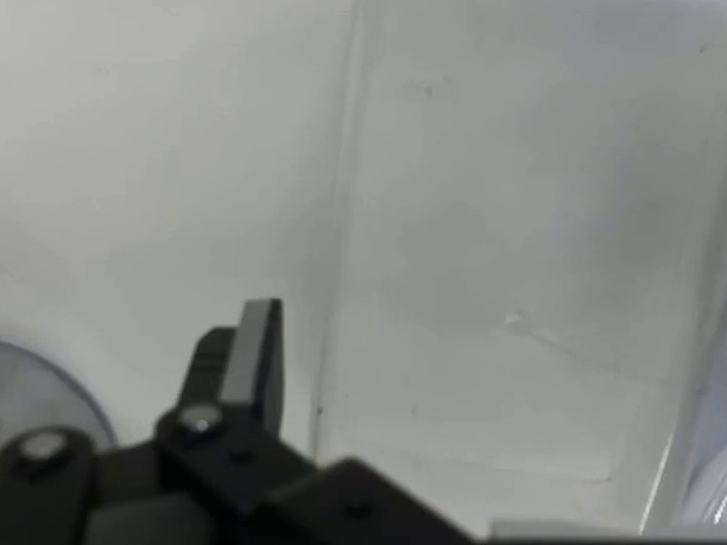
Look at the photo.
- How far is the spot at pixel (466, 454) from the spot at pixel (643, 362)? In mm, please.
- roughly 57 millimeters
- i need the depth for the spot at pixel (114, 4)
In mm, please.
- roughly 228 millimeters
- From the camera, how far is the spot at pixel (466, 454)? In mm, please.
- roughly 256 millimeters
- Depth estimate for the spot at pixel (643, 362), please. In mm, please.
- roughly 239 millimeters
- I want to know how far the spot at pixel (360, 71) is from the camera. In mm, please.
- roughly 224 millimeters
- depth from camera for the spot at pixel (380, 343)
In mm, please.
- roughly 248 millimeters
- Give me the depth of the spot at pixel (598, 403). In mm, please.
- roughly 245 millimeters
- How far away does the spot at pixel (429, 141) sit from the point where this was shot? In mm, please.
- roughly 227 millimeters
